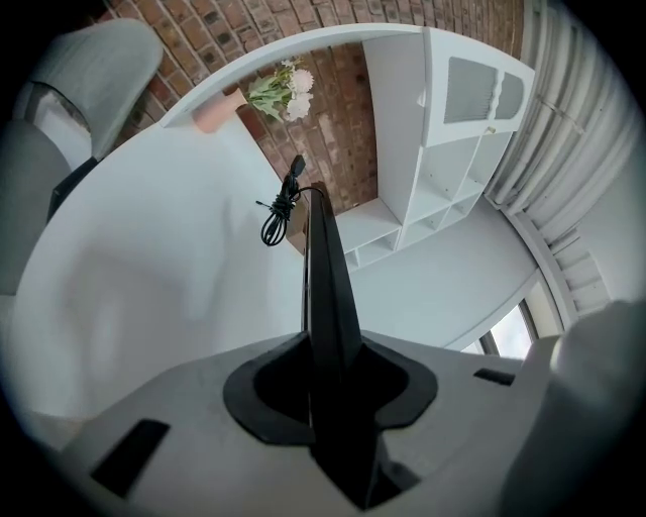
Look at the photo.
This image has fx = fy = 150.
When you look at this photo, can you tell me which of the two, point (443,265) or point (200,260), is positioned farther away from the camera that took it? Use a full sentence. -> Depth comparison of point (443,265) and point (200,260): the farther is point (443,265).
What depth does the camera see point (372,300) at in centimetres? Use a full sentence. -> Relative to the camera, point (372,300) sits at a depth of 113.6cm.
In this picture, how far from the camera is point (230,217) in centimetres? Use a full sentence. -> Point (230,217) appears at a camera distance of 33.9cm.
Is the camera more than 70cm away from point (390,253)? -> Yes
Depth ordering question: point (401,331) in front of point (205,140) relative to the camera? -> No
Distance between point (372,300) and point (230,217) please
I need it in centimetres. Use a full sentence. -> Taking depth into account, point (372,300) and point (230,217) are 109.6cm apart.
